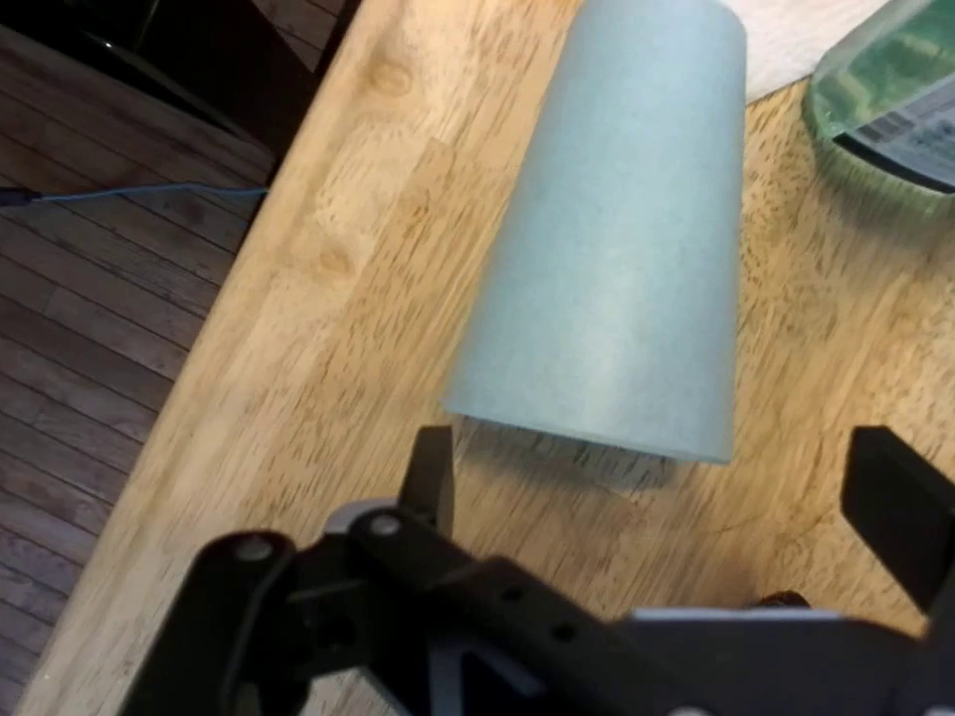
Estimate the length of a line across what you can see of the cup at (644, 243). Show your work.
Actual span: about 7.0 cm
Edges: (496, 238), (738, 247)
Span in pixels = sqrt((738 - 496)^2 + (247 - 238)^2) = 242 px
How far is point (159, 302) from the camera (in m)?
1.175
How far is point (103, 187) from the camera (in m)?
1.158
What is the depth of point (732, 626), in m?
0.095
